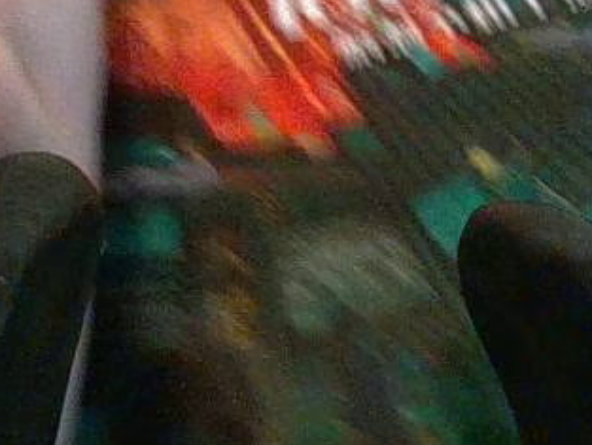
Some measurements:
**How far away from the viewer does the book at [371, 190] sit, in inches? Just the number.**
6.4

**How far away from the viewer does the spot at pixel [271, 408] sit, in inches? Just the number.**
5.6

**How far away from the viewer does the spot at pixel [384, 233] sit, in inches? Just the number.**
6.2

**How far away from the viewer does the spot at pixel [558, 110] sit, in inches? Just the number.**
6.6

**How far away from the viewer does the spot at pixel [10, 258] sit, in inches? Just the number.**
2.8

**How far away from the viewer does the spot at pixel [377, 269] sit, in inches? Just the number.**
6.0

